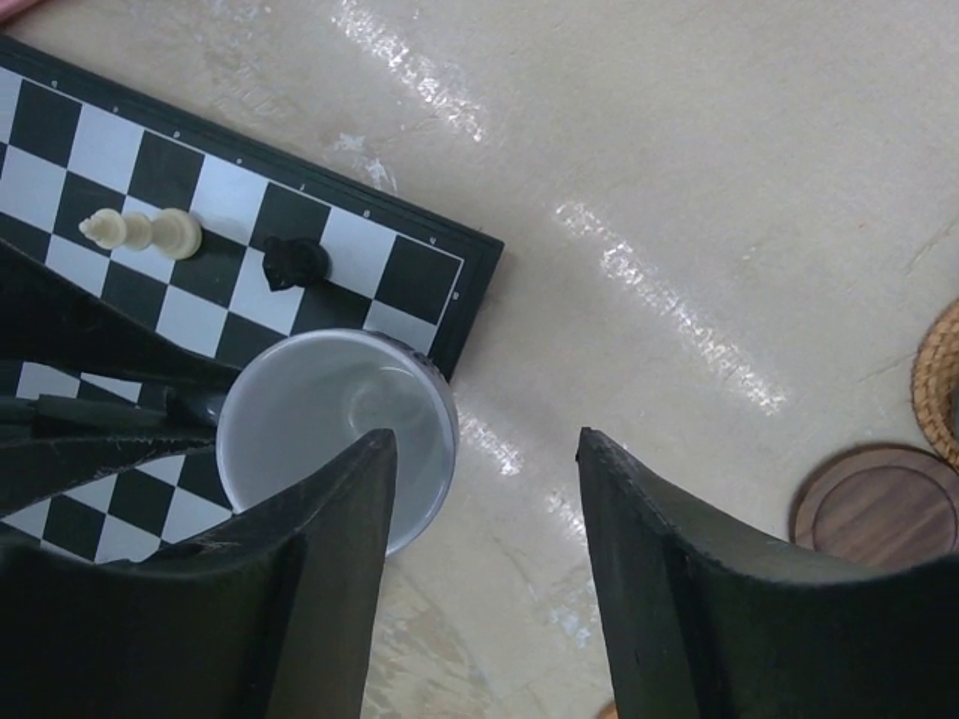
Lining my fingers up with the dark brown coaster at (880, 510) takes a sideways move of 20.1 centimeters right.
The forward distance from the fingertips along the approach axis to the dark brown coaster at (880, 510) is 5.4 centimeters.
